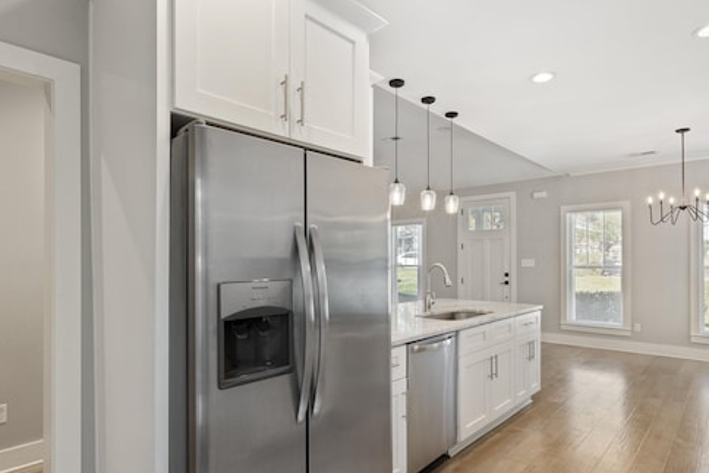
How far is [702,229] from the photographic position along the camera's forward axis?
5534mm

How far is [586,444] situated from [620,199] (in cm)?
438

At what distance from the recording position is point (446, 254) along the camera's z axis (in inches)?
319

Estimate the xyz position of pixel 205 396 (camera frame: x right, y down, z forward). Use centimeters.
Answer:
(-44, 48, 123)

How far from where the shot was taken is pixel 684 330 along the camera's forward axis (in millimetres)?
5558

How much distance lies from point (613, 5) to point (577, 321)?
5.38m

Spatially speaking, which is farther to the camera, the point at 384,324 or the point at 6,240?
the point at 6,240

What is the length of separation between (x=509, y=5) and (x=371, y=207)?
1.31 meters

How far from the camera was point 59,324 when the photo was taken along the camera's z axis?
171 cm

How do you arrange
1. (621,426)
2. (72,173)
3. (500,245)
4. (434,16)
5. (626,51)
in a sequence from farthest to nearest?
1. (500,245)
2. (621,426)
3. (626,51)
4. (434,16)
5. (72,173)

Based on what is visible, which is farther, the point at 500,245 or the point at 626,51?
the point at 500,245

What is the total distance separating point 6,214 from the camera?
2.77 metres

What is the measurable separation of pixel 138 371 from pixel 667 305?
6.60 metres

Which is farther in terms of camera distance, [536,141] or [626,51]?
[536,141]

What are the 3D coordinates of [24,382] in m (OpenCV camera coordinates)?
(-2.17, 0.97, 2.74)

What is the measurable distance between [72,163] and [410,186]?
6.75m

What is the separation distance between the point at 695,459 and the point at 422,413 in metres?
1.95

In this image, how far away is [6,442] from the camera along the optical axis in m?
2.64

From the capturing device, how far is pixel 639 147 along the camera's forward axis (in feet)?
16.8

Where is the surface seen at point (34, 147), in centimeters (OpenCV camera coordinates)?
(-212, -59, 287)

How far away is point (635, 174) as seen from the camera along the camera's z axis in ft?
20.0

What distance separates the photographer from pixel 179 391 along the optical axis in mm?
1271

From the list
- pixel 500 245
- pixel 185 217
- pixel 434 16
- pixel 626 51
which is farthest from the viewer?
pixel 500 245
